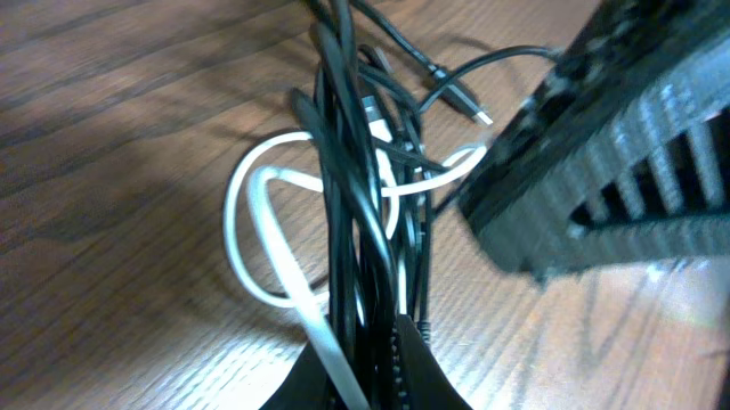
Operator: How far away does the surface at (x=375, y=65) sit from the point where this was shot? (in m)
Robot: about 0.180 m
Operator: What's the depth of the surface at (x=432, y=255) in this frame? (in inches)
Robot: about 7.2 in
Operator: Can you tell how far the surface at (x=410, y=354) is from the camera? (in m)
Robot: about 0.071 m
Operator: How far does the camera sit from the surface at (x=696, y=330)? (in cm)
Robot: about 29.1 cm
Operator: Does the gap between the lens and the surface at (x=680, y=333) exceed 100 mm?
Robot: yep
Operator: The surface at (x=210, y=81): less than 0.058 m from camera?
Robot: nope
